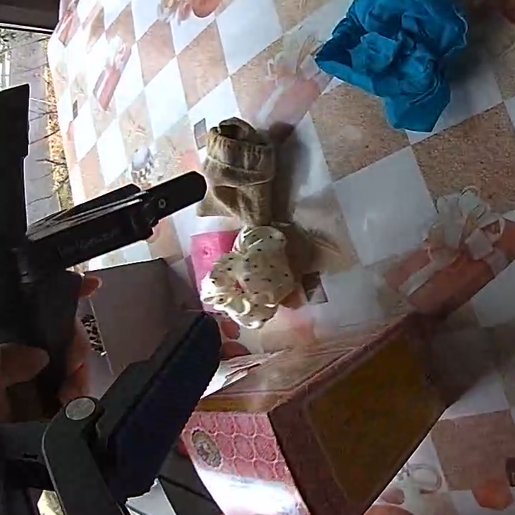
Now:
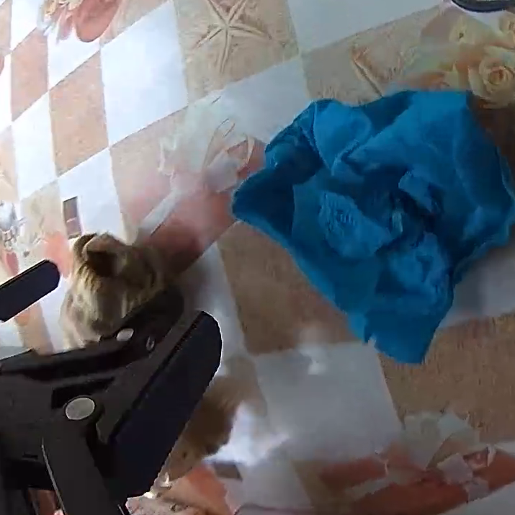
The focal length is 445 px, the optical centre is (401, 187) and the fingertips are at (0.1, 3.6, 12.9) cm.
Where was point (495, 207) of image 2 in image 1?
[453, 25]
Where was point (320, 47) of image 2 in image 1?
out of view
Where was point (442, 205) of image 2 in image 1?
[424, 29]
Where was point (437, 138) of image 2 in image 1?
out of view
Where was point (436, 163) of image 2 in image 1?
[414, 3]
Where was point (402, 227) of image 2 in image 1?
[402, 38]
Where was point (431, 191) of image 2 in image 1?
[416, 21]
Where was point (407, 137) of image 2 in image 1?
out of view
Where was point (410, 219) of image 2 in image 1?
[407, 37]
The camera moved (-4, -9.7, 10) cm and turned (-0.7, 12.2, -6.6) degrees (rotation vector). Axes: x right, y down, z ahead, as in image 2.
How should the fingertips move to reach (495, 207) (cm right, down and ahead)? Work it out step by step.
Match in image 1: (453, 25)
Lens distortion: small
Without the rotation = (453, 25) rotated by (0.7, -12.2, 6.6) degrees = (377, 21)
Disparity in y = 21 − 207 = -186 px
Pixels from centre = 21 − 187 = -166 px
Depth = (focal length × move down − pixels from centre × move ahead) / disparity = (445 × (-9.7) − (-166) × 10) / (-186) = (-4316.5 − (-1660)) / (-186) = -2656.5 / (-186) = 14.3 cm
Right of the camera = (x − centre x) × depth / focal length = (495 − 401) × 14.3 / 445 = 3.0 cm
Down from the camera = (y − centre y) × depth / focal length = (207 − 187) × 14.3 / 445 = 0.6 cm
From the fingertips = (right, down, depth) − fingertips = (3.0, 0.6, 14.3) − (0.1, 3.6, 12.9) = (2.9, -3.0, 1.4) cm
Would the fingertips close on that exact spot? no
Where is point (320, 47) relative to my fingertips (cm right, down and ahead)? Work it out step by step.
Match in image 1: out of view, so can't triangulate
Estimated depth ≈ 18.3 cm
Right of the camera ≈ -3.5 cm
Down from the camera ≈ -6.0 cm
From the fingertips = (right, down, depth) − fingertips = (-3.5, -6.0, 18.3) − (0.1, 3.6, 12.9) = (-3.6, -9.6, 5.4) cm
Would the fingertips close on that exact spot? no
